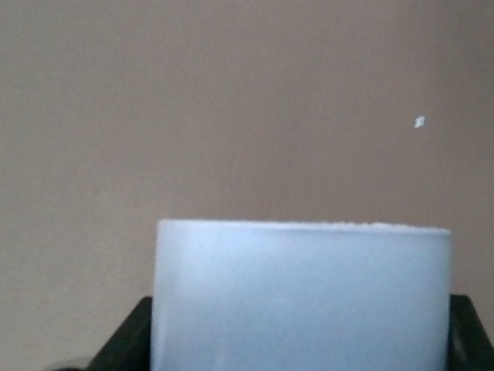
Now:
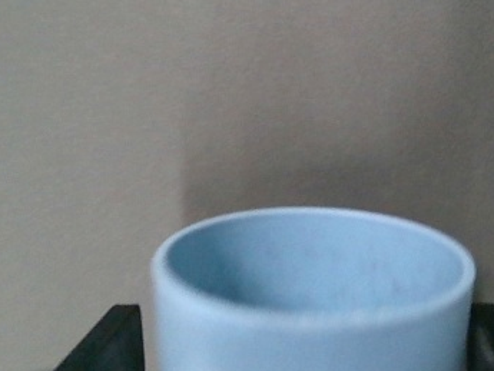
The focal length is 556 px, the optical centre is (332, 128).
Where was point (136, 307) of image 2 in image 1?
on the gripper
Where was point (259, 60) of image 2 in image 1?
[243, 219]
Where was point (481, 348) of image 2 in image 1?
on the gripper
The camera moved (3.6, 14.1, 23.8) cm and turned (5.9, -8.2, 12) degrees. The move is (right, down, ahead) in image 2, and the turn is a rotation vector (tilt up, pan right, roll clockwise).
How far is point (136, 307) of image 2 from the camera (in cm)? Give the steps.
In image 1: it moves with the camera, so can't triangulate
Depth by eye ≈ 14.8 cm
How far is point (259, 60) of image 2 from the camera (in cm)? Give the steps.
In image 1: (243, 219)
Lens distortion: small
With the camera's turn undone = (243, 219) rotated by (-5.9, 8.2, -12) degrees = (349, 286)
Shift in y = 286 - 60 = 226 px
Pixels from centre = 286 - 128 = 158 px
Depth = (focal length * move down - pixels from centre * move ahead) / shift = (556 * 14.1 - 158 * 23.8) / 226 = (7839.6 - 3760.4) / 226 = 4079.2 / 226 = 18.0 cm
